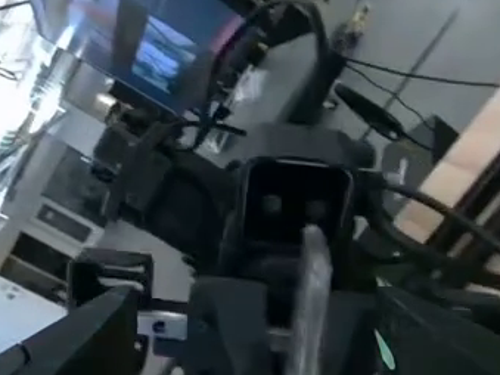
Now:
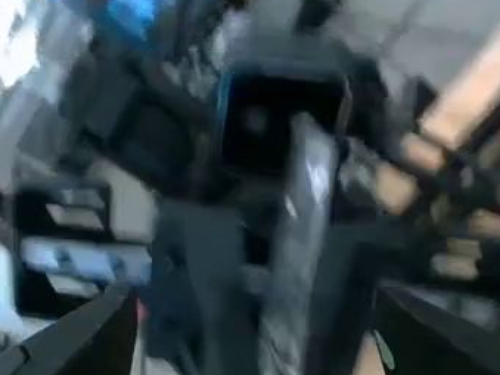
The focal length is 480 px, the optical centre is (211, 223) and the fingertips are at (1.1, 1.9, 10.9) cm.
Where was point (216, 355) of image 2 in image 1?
out of view
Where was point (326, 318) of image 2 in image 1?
[336, 365]
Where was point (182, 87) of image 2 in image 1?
[209, 162]
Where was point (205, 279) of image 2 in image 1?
[235, 339]
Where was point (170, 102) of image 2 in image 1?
[199, 178]
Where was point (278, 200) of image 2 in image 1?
[296, 270]
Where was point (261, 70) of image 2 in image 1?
[276, 161]
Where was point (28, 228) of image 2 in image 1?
[82, 296]
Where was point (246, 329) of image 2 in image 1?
out of view
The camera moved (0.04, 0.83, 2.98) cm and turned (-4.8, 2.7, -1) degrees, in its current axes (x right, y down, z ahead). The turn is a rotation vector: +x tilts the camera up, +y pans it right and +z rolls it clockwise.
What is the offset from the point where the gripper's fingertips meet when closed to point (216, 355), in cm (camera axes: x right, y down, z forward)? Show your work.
In image 1: out of view, so can't triangulate
Estimated depth ≈ 11.7 cm
Right of the camera = (x − centre x) × depth / focal length = (216 − 211) × 11.7 / 480 = 0.1 cm
Down from the camera = (y − centre y) × depth / focal length = (355 − 223) × 11.7 / 480 = 3.2 cm
Offset = (right, down, depth) − fingertips = (0.1, 3.2, 11.7) − (1.1, 1.9, 10.9) = (-1.0, 1.3, 0.8) cm
Would closing now pinch that exact spot? maybe
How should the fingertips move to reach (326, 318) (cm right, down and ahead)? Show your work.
In image 1: (336, 365)
Lens distortion: small
Without the rotation = (336, 365) rotated by (4.8, -2.7, 1) degrees = (308, 323)
Shift in x = 308 − 326 = -18 px
Pixels from centre = 308 − 211 = 97 px
Depth = (focal length × move right − pixels from centre × move ahead) / shift = (480 × 0.04 − 97 × 2.98) / (-18) = (19.2 − 289.06) / (-18) = -269.86 / (-18) = 15.0 cm
Right of the camera = (x − centre x) × depth / focal length = (326 − 211) × 15.0 / 480 = 3.6 cm
Down from the camera = (y − centre y) × depth / focal length = (318 − 223) × 15.0 / 480 = 3.0 cm
Offset = (right, down, depth) − fingertips = (3.6, 3.0, 15.0) − (1.1, 1.9, 10.9) = (2.5, 1.1, 4.1) cm
Would closing now pinch that exact spot? no
